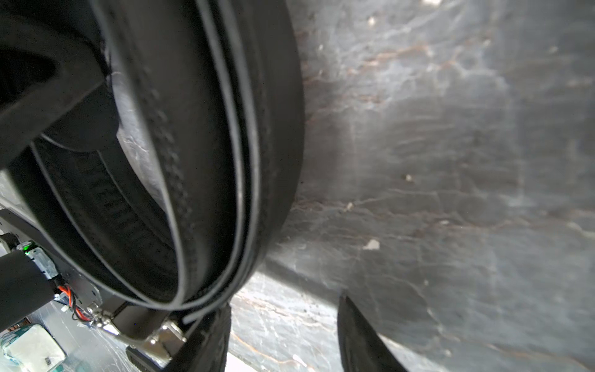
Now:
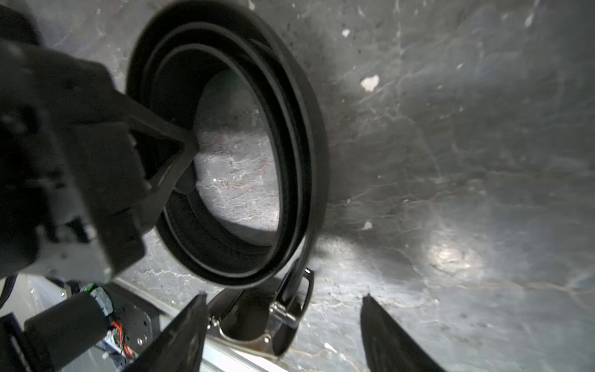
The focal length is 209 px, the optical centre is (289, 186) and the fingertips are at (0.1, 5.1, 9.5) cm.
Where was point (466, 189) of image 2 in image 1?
[561, 225]
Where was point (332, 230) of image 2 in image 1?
[318, 240]
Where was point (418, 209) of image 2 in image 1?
[461, 238]
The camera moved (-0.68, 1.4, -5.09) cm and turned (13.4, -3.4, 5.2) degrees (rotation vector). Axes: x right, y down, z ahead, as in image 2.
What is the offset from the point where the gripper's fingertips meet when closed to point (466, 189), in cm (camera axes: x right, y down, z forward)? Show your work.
Match in image 1: (561, 225)
Lens distortion: small
Without the rotation = (561, 225) rotated by (-13.4, 3.4, -5.2) degrees = (622, 255)
Parallax in x = 622 - 466 = 156 px
Pixels from centre = 622 - 289 = 333 px
Depth = (focal length · move right - pixels from centre · move ahead) / parallax = (209 · (-0.68) - 333 · (-5.09)) / 156 = (-142.12 - (-1694.97)) / 156 = 1552.85 / 156 = 10.0 cm
Right of the camera = (x - centre x) · depth / focal length = (466 - 289) · 10.0 / 209 = 8.5 cm
Down from the camera = (y - centre y) · depth / focal length = (189 - 186) · 10.0 / 209 = 0.1 cm
Offset = (right, down, depth) - fingertips = (8.5, 0.1, 10.0) - (0.1, 5.1, 9.5) = (8.4, -5.0, 0.5) cm
Between the fingers? no
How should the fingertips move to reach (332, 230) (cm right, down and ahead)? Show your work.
Match in image 1: (318, 240)
Lens distortion: small
Without the rotation = (318, 240) rotated by (-13.4, 3.4, -5.2) degrees = (342, 294)
Parallax in y = 294 - 230 = 64 px
Pixels from centre = 294 - 186 = 108 px
Depth = (focal length · move down - pixels from centre · move ahead) / parallax = (209 · 1.4 - 108 · (-5.09)) / 64 = (292.6 - (-549.72)) / 64 = 842.32 / 64 = 13.2 cm
Right of the camera ≈ 2.7 cm
Down from the camera ≈ 2.6 cm
Offset = (right, down, depth) - fingertips = (2.7, 2.6, 13.2) - (0.1, 5.1, 9.5) = (2.6, -2.5, 3.7) cm
Between the fingers? no
